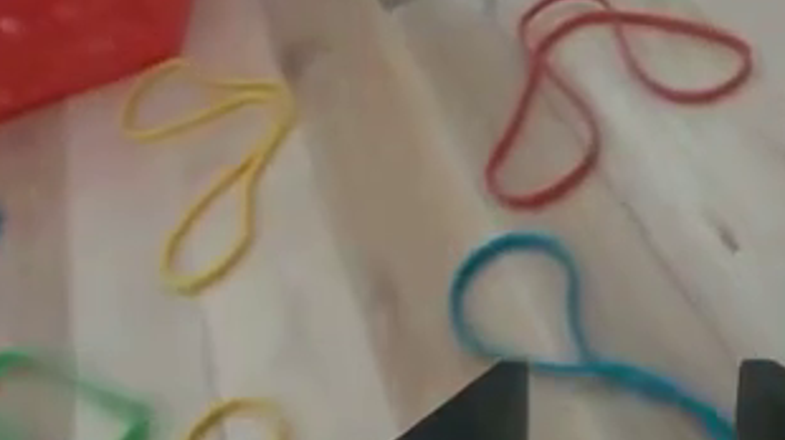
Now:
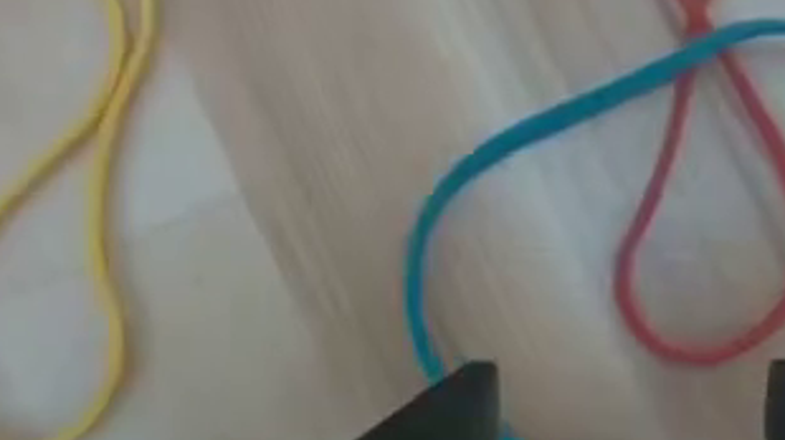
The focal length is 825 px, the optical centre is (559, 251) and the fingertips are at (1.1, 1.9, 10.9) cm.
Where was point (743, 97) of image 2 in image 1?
[562, 90]
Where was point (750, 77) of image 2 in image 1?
[566, 81]
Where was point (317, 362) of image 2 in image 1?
[331, 242]
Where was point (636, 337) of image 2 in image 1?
[496, 201]
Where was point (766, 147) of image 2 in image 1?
[575, 109]
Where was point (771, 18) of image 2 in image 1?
[576, 52]
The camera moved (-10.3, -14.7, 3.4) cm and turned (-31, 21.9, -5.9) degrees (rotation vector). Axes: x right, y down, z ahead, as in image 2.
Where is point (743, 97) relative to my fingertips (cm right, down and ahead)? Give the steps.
Same point in image 1: (562, 90)
Lens distortion: small
Without the rotation = (562, 90) rotated by (31, -21.9, 5.9) degrees = (220, -563)
Parallax in y = -563 - 97 = -660 px
Pixels from centre = -563 - 251 = -814 px
Depth = (focal length · move down - pixels from centre · move ahead) / parallax = (825 · (-14.7) - (-814) · 3.4) / (-660) = (-12127.5 - (-2767.6)) / (-660) = -9359.9 / (-660) = 14.2 cm
Right of the camera = (x - centre x) · depth / focal length = (743 - 559) · 14.2 / 825 = 3.2 cm
Down from the camera = (y - centre y) · depth / focal length = (97 - 251) · 14.2 / 825 = -2.7 cm
From the fingertips = (right, down, depth) - fingertips = (3.2, -2.7, 14.2) - (1.1, 1.9, 10.9) = (2.1, -4.6, 3.3) cm
If I closed now, would that point be between the fingertips? no
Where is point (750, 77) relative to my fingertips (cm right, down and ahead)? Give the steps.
Same point in image 1: (566, 81)
Lens distortion: small
Without the rotation = (566, 81) rotated by (31, -21.9, 5.9) degrees = (226, -579)
Parallax in y = -579 - 77 = -656 px
Pixels from centre = -579 - 251 = -830 px
Depth = (focal length · move down - pixels from centre · move ahead) / parallax = (825 · (-14.7) - (-830) · 3.4) / (-656) = (-12127.5 - (-2822)) / (-656) = -9305.5 / (-656) = 14.2 cm
Right of the camera = (x - centre x) · depth / focal length = (750 - 559) · 14.2 / 825 = 3.3 cm
Down from the camera = (y - centre y) · depth / focal length = (77 - 251) · 14.2 / 825 = -3.0 cm
From the fingertips = (right, down, depth) - fingertips = (3.3, -3.0, 14.2) - (1.1, 1.9, 10.9) = (2.2, -4.9, 3.3) cm
If I closed now, would that point be between the fingertips? no
